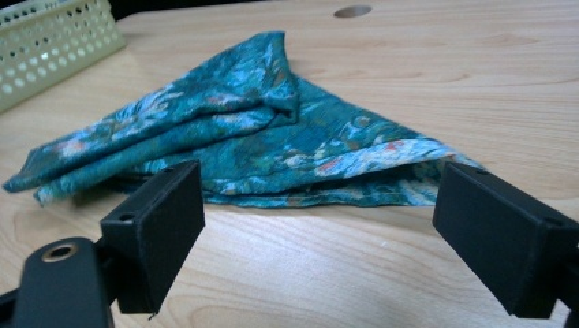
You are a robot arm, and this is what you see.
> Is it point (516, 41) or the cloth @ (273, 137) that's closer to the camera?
The cloth @ (273, 137).
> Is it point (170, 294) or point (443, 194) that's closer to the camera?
Point (443, 194).
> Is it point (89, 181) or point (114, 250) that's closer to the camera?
Point (114, 250).
